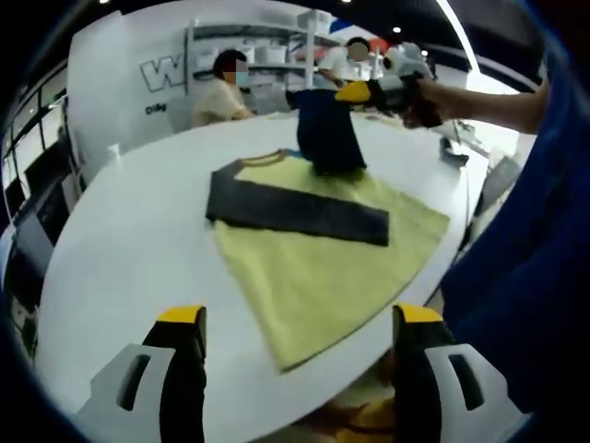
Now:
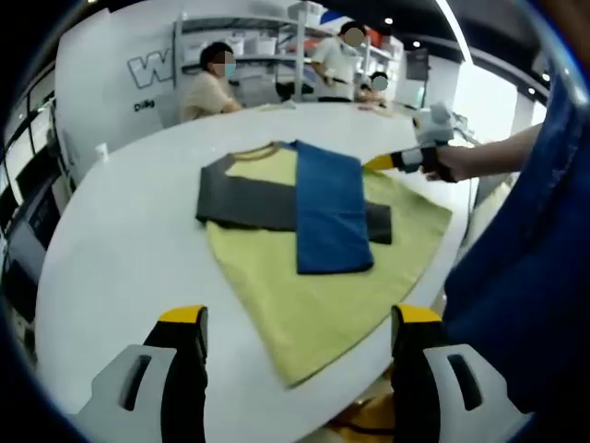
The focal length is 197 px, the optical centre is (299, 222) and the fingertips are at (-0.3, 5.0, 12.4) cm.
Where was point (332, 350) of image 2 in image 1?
[326, 338]
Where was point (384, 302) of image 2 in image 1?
[379, 298]
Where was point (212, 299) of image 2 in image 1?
[215, 292]
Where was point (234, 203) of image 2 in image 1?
[242, 205]
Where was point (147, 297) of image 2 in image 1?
[154, 292]
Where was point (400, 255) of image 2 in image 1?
[396, 256]
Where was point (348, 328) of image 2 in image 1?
[342, 319]
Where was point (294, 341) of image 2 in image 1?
[290, 329]
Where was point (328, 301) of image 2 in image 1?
[325, 295]
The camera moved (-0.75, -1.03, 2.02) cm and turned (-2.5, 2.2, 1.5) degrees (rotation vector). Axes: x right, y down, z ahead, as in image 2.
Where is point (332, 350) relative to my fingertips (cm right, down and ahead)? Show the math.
Same point in image 1: (326, 338)
Lens distortion: too large to triangulate
Depth ~ 14.6 cm
Right of the camera ~ 2.9 cm
Down from the camera ~ 11.3 cm
From the fingertips = (right, down, depth) - fingertips = (2.9, 11.3, 14.6) - (-0.3, 5.0, 12.4) = (3.2, 6.3, 2.2) cm
Would closing now pinch that exact spot? no
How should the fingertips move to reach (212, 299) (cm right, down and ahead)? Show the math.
Same point in image 1: (215, 292)
Lens distortion: too large to triangulate
Depth ~ 17.9 cm
Right of the camera ~ -9.1 cm
Down from the camera ~ 8.0 cm
From the fingertips = (right, down, depth) - fingertips = (-9.1, 8.0, 17.9) - (-0.3, 5.0, 12.4) = (-8.8, 3.0, 5.5) cm
Would closing now pinch that exact spot? no
